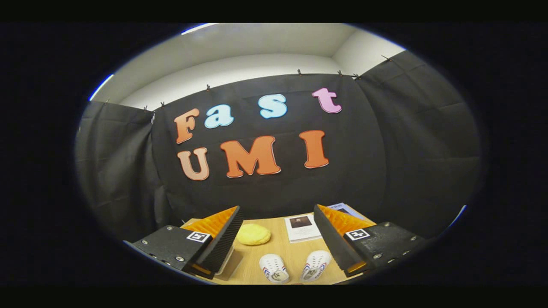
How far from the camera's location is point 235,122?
844 mm

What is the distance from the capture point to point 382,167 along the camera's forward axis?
846 mm

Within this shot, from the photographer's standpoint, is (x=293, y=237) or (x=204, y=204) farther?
(x=204, y=204)

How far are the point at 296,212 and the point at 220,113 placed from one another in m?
0.910

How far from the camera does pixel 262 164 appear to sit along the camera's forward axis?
0.843m

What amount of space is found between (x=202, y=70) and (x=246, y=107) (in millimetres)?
917

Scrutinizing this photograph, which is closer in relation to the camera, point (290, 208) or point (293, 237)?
point (293, 237)

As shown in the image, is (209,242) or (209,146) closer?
(209,242)

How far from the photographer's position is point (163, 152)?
85.6 centimetres

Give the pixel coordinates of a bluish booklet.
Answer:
(349, 210)

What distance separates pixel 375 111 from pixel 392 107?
16.4 cm

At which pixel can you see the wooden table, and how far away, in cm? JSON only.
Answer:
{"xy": [295, 256], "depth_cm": 43.3}

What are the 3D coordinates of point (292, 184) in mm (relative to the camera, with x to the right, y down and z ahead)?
(87, 176, 844)

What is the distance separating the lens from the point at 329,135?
2.772 feet

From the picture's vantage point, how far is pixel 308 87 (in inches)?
33.33

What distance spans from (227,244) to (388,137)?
1150mm

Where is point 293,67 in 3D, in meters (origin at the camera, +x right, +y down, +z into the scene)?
(0.144, -1.011, 1.066)

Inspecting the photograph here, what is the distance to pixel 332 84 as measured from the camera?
86.4cm

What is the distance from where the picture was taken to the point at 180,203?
87.0 centimetres
